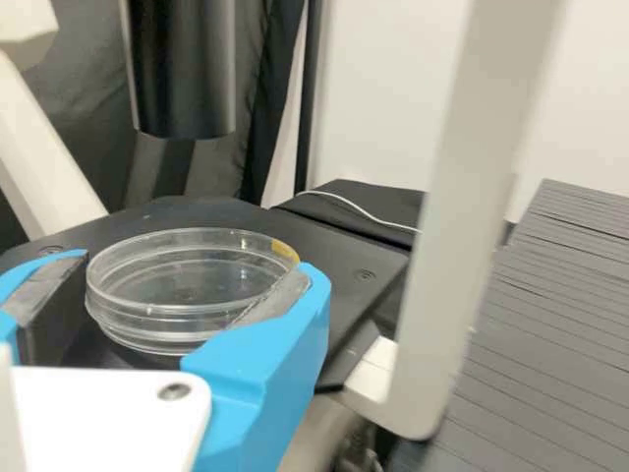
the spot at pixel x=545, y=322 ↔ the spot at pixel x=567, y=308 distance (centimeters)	3.2
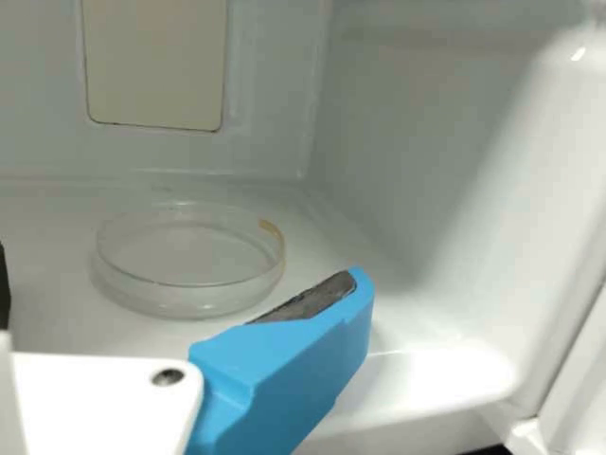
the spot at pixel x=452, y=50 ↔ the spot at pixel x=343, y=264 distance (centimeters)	13.7
